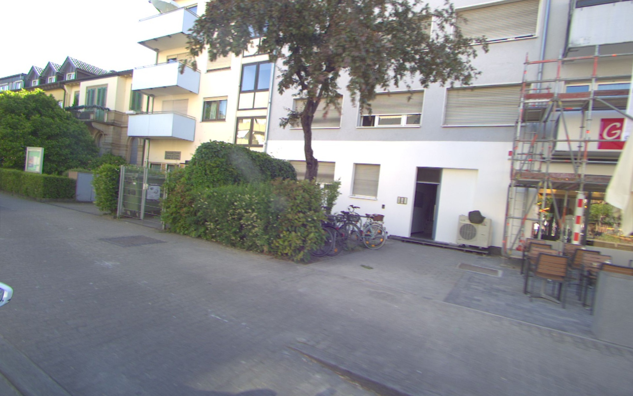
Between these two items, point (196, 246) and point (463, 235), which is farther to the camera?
point (463, 235)

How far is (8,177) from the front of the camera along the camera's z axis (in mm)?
13883

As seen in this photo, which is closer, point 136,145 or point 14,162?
point 14,162

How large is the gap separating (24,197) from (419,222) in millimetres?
16842

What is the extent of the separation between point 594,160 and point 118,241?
12814 mm

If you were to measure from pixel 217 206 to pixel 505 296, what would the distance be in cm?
611

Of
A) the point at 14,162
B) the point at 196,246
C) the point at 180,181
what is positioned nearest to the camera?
the point at 196,246

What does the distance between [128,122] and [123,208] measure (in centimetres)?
1234

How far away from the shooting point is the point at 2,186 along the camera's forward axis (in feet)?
46.4

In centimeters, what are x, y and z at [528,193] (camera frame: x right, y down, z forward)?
(668, -41, 1032)

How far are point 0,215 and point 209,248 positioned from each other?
6245 millimetres

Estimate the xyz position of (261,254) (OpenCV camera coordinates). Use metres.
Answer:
(-1.23, 0.99, 7.08)

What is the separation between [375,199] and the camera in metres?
13.2

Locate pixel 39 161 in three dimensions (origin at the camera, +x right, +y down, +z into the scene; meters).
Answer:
(-12.19, -1.93, 14.26)

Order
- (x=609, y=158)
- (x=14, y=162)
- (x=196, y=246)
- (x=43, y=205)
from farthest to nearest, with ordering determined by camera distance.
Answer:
(x=14, y=162), (x=43, y=205), (x=609, y=158), (x=196, y=246)

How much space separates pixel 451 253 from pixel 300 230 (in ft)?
20.0

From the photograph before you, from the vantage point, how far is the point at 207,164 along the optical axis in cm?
841

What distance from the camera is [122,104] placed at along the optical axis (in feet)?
73.9

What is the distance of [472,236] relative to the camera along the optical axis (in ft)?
36.2

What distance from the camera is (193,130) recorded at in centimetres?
1880

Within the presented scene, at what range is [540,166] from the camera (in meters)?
10.4

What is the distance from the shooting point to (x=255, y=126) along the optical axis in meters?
18.8

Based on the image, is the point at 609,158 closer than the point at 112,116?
Yes
